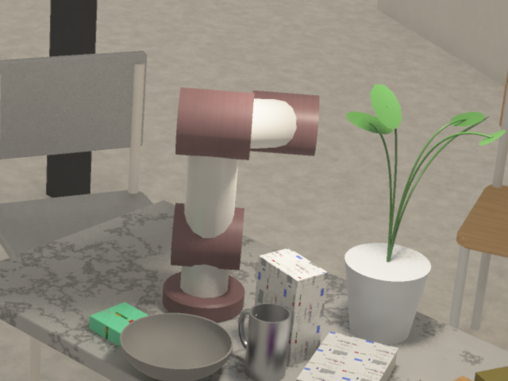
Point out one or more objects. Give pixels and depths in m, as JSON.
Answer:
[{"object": "bowl", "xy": [176, 346], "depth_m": 2.452}]

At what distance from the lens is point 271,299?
8.007ft

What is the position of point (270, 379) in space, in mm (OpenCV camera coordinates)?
(26, 304, 2381)

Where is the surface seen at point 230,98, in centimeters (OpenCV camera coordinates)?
(-3.7, -14.7, 235.9)

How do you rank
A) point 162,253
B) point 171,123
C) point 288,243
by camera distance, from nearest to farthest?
point 162,253, point 288,243, point 171,123

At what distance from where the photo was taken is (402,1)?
282.32 inches

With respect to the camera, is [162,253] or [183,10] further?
[183,10]

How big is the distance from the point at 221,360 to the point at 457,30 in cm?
463.1

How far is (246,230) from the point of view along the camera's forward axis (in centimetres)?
488.4

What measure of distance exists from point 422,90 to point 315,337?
3.97 meters

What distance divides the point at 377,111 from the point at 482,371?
17.77 inches

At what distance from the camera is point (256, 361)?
2.37 meters

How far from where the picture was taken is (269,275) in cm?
243.1

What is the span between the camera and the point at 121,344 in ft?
7.73

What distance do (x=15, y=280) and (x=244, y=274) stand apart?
16.50 inches

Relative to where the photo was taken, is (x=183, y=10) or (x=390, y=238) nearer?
(x=390, y=238)

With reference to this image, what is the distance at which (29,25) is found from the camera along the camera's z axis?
6.74 m

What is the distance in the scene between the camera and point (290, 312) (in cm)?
237.7
